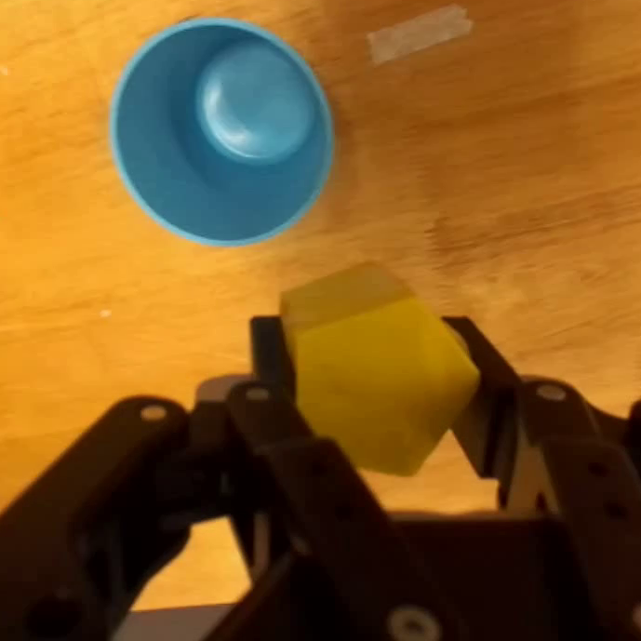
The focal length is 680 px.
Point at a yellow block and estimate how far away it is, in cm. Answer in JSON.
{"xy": [375, 384], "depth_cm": 14.3}
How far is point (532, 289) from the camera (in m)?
0.333
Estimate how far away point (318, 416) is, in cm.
14.4
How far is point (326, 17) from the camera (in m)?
0.298
